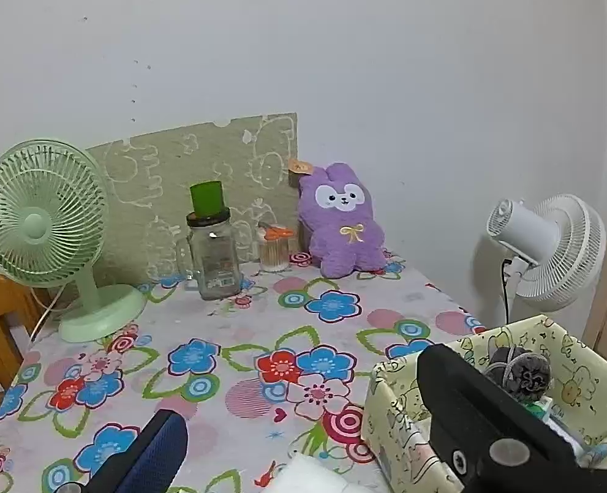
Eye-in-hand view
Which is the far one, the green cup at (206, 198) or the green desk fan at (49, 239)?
green cup
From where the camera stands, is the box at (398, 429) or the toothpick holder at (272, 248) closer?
box
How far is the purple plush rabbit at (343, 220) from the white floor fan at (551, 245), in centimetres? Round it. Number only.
48
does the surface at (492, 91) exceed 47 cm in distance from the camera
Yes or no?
Yes.
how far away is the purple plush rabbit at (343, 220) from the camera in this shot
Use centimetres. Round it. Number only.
66
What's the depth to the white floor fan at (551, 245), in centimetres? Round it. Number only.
71
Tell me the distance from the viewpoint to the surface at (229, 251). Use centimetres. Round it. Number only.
62
